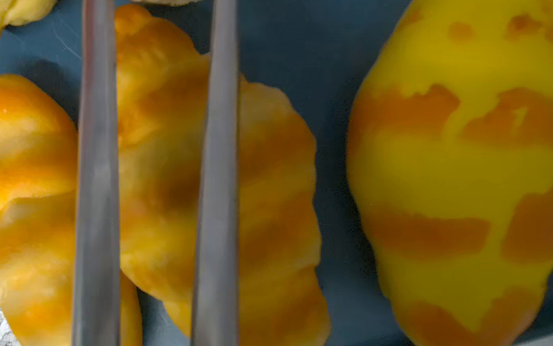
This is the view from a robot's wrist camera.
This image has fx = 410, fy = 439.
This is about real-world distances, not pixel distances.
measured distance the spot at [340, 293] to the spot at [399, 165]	60 mm
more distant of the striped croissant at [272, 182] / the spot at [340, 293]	the spot at [340, 293]
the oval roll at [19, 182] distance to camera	134 mm
